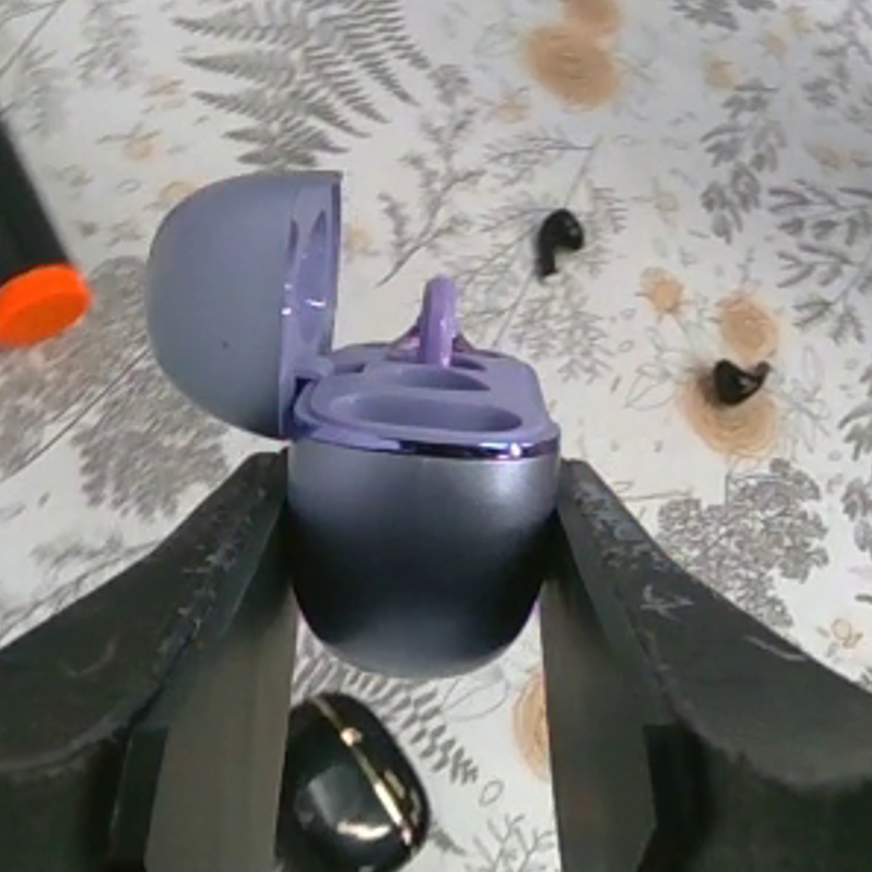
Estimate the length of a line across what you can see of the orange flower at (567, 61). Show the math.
Actual size ≈ 4.6 cm
Endpoints: (531, 32), (611, 96)
Apparent size = √((611 - 531)² + (96 - 32)²) = 102 px
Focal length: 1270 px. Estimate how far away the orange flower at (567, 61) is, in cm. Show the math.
Depth = focal length × actual size / apparent size = 1270 × 4.6 / 102 = 57.3 cm
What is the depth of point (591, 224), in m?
0.516
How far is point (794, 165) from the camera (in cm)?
57.5
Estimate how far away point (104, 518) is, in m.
0.388
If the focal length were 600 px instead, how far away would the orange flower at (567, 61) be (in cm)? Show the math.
Depth = focal length × actual size / apparent size = 600 × 4.6 / 102 = 27.1 cm
